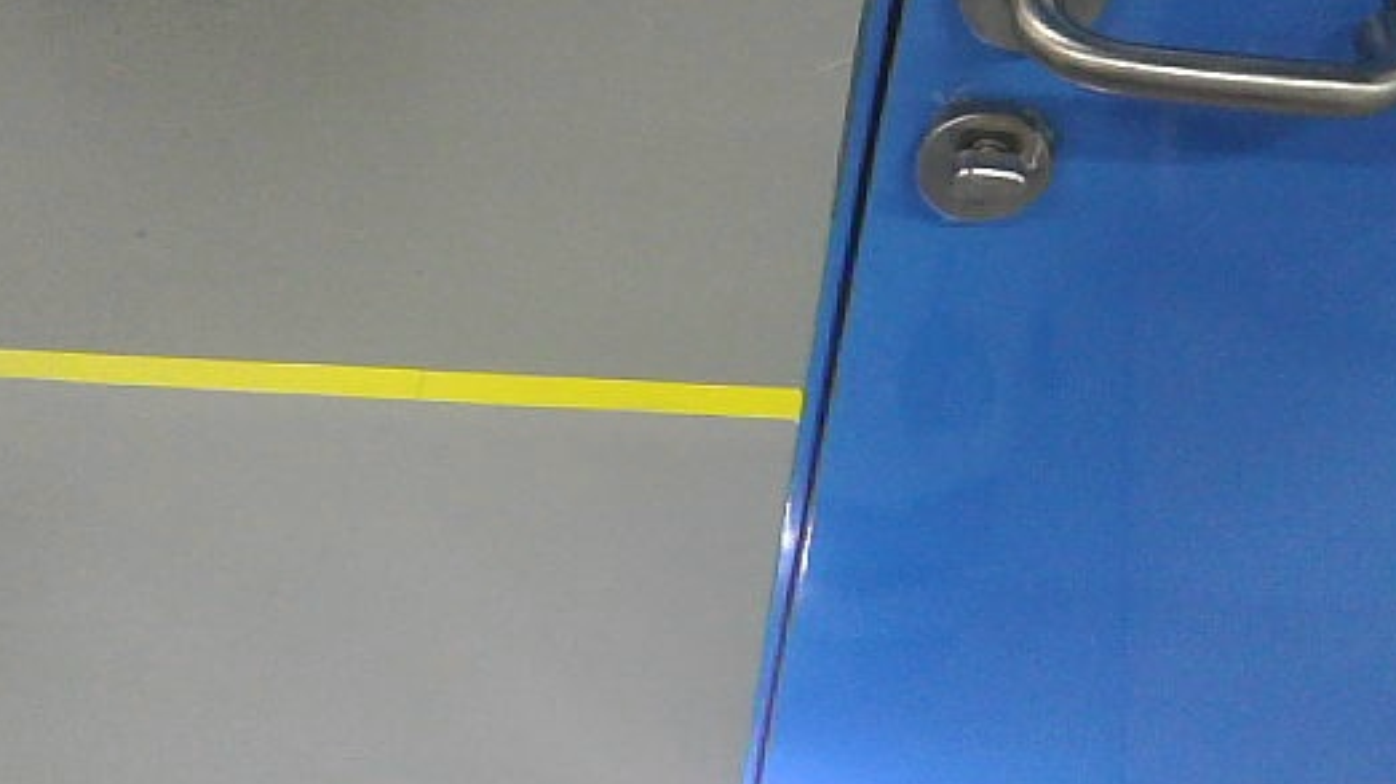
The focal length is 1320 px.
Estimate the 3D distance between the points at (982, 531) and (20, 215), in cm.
175.5
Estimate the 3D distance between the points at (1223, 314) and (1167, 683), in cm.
30.3
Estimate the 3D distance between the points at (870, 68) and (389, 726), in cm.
107.5
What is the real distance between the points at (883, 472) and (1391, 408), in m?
0.237
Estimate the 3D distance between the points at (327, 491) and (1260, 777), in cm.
112.8
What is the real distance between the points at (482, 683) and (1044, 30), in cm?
113.0
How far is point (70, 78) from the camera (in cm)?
233.3
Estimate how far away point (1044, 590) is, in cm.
75.5
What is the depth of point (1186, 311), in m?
0.589
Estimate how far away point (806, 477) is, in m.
0.728
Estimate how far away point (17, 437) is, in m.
1.734
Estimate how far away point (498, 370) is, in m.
1.772
